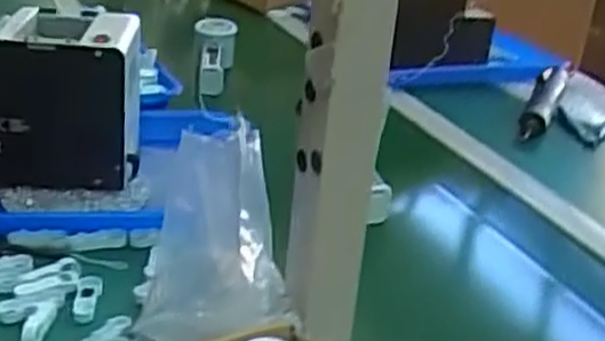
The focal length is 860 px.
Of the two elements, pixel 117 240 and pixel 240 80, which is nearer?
pixel 117 240

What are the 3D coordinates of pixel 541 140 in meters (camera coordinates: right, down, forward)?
(0.277, -0.035, 1.014)

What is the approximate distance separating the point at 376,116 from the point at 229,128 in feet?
0.305

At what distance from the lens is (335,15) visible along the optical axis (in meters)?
0.458

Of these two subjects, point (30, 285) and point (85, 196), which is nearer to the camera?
point (30, 285)

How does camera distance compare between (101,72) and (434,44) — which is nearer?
(101,72)

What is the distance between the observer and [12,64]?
30.35 inches

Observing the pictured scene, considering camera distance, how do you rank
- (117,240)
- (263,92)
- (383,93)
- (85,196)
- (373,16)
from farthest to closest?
(263,92)
(85,196)
(117,240)
(383,93)
(373,16)

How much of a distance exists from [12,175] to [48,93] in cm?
9.6

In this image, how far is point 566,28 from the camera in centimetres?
155.8

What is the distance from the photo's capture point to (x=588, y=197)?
1040 mm

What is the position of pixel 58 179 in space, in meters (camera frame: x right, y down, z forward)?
(-0.231, 0.008, 0.803)

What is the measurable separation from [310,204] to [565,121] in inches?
22.22

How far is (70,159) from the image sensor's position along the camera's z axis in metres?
0.790

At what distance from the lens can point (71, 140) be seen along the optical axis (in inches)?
30.75

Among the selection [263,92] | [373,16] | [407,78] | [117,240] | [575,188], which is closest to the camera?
[373,16]

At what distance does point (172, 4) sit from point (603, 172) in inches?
54.71

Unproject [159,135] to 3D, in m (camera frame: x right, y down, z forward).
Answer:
(-0.152, -0.037, 0.907)

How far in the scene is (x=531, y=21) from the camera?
4.992 ft

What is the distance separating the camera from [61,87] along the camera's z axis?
77.3cm

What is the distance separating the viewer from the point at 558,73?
3.544 ft

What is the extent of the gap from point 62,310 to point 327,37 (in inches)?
12.17

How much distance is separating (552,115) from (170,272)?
0.552m
